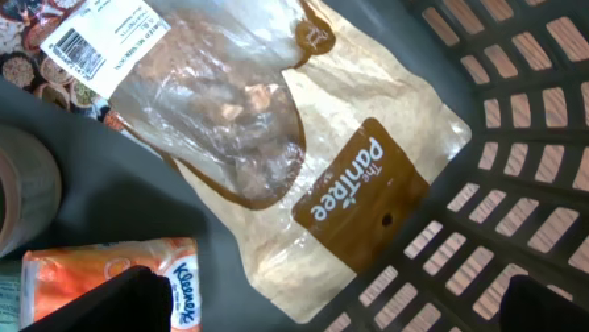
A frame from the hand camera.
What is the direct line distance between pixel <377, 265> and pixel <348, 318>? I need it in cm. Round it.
about 3 centimetres
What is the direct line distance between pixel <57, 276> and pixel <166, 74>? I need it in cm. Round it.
about 10 centimetres
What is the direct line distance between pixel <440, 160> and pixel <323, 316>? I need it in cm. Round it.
about 12 centimetres
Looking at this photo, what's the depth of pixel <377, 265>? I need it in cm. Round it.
about 25 centimetres
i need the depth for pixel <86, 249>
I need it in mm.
about 209 millimetres
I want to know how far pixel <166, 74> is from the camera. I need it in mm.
about 211 millimetres
